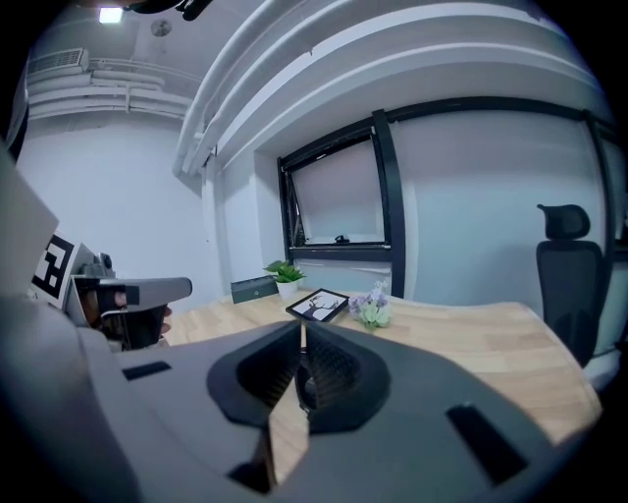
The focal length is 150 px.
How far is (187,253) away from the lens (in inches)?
58.04

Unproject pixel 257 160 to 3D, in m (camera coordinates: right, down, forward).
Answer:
(-0.425, -0.738, 1.072)

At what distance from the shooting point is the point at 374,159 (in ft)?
2.820

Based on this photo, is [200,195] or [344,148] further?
[200,195]

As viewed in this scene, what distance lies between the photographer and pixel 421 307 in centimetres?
47.0

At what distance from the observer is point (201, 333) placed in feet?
1.409

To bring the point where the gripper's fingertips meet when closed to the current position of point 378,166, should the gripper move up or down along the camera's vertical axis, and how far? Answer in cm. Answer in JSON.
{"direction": "up", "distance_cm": 57.7}

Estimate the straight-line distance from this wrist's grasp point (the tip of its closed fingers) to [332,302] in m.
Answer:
0.449

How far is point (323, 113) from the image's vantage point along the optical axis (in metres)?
0.715

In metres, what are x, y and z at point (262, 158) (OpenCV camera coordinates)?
(-0.397, -0.776, 1.106)

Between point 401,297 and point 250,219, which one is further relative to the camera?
point 250,219

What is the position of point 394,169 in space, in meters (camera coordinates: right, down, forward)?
(0.485, -0.463, 0.717)

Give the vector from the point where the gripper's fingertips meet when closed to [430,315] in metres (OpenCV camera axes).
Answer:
(0.423, 0.171, 0.300)

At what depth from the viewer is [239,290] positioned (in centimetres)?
69.4

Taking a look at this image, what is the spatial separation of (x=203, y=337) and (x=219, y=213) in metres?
1.427

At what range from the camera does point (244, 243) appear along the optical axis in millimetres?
1293

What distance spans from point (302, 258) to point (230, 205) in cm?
94.2

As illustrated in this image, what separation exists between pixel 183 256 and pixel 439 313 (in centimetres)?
219.9

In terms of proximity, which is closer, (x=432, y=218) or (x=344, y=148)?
(x=432, y=218)

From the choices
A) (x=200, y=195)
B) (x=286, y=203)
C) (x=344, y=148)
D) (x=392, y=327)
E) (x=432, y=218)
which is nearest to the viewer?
(x=392, y=327)

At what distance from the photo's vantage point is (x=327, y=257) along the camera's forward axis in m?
1.122

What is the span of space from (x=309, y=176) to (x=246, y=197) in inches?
22.47

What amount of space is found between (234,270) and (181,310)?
0.872 metres

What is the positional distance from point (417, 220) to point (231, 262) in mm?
1769

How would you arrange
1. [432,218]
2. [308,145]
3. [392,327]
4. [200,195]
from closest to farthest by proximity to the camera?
[392,327]
[432,218]
[308,145]
[200,195]

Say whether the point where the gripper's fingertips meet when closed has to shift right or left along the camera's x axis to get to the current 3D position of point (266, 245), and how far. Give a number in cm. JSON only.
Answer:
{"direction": "left", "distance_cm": 34.3}

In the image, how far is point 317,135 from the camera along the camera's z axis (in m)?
0.944
